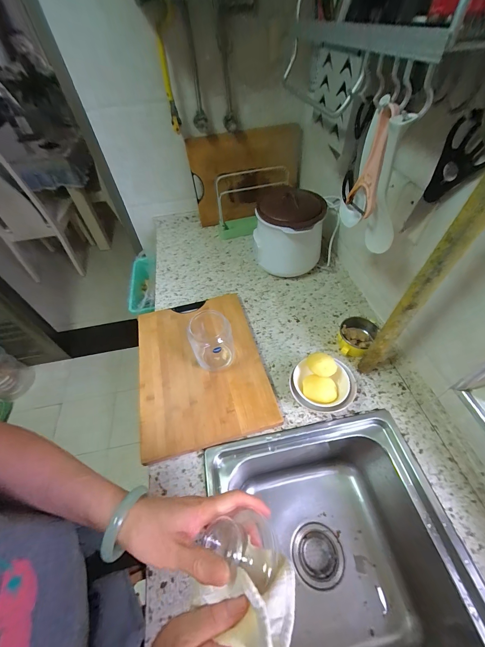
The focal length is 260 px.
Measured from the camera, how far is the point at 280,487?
2.119 feet

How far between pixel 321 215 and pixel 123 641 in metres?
0.841

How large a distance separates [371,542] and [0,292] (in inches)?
67.49

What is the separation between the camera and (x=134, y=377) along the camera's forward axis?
1.514 m

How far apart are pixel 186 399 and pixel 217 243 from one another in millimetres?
618

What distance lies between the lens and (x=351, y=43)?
0.405 meters

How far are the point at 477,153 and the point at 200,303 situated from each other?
0.627m

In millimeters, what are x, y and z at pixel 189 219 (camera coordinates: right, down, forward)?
(-218, -424, 1062)

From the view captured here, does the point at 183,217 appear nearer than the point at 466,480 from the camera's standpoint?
No

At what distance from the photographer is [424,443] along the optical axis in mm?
519

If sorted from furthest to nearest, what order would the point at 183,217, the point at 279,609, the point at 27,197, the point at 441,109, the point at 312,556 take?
1. the point at 27,197
2. the point at 183,217
3. the point at 312,556
4. the point at 441,109
5. the point at 279,609

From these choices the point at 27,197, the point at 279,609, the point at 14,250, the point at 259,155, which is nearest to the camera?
the point at 279,609

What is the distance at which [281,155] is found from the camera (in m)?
0.953

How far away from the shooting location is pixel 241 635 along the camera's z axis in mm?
210

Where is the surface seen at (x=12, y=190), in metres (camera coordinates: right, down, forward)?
(-1.319, -0.761, 1.490)

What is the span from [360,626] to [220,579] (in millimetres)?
532

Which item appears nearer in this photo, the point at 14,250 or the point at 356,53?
the point at 356,53

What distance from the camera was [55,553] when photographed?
0.244 meters

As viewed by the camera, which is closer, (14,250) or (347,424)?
(347,424)

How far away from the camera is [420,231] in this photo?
491 mm

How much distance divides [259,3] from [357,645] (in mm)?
1427

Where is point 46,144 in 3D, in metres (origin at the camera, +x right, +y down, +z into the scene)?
(-1.384, -1.260, 1.828)

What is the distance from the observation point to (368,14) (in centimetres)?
41.0
